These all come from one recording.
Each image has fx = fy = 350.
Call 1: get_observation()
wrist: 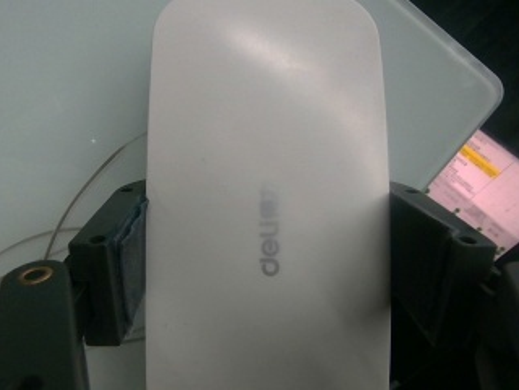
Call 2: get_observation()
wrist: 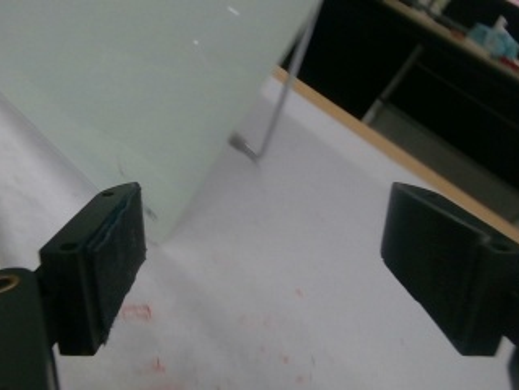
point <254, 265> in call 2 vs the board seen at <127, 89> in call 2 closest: the board seen at <127, 89> in call 2
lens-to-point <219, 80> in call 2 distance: 17.8 cm
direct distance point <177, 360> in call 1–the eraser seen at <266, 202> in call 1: 4.5 cm
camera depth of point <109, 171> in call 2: 21.0 cm
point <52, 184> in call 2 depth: 20.6 cm
